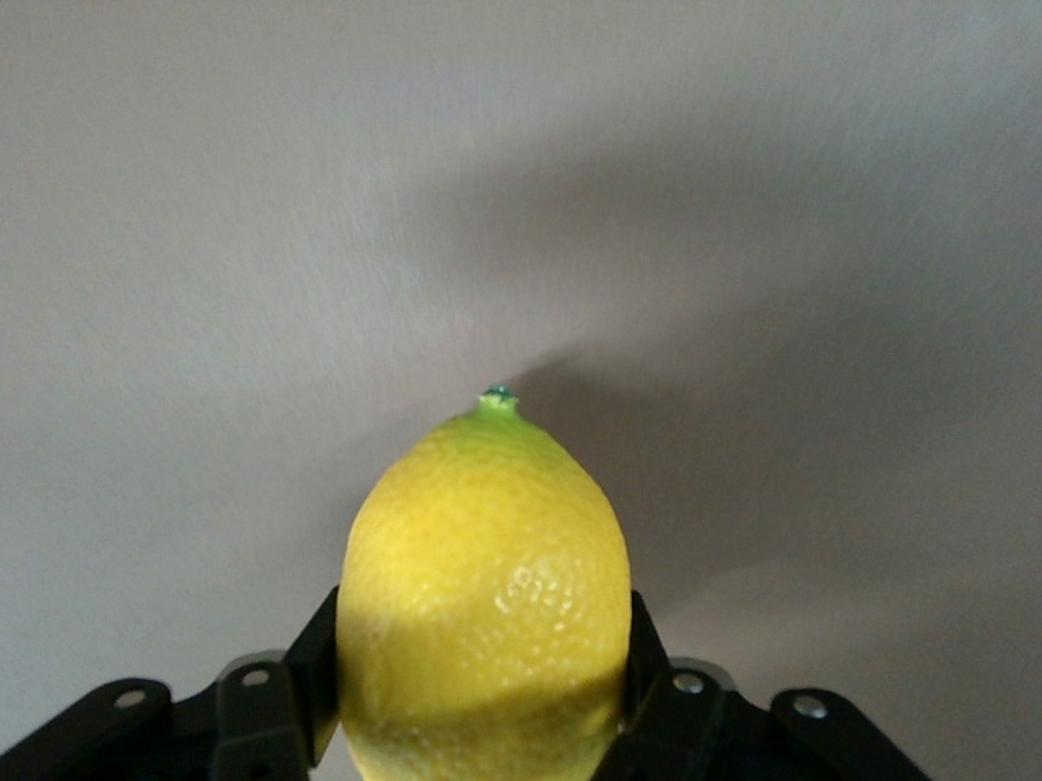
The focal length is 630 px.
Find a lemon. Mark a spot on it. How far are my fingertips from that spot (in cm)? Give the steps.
Where the fingertips would meet: at (486, 635), depth ≈ 16.4 cm
Lemon: at (482, 606), depth ≈ 11.8 cm
Ahead = object depth - fingertip depth = 11.8 - 16.4 = -4.6 cm
Right of the fingertips ≈ 0.2 cm
Down from the fingertips ≈ -2.3 cm
Total distance = √(ahead² + right² + down²) = √((-4.6)² + 0.2² + (-2.3)²) = 5.1 cm
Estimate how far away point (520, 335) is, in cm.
17.2
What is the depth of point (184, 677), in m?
0.205
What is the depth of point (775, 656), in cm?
18.9
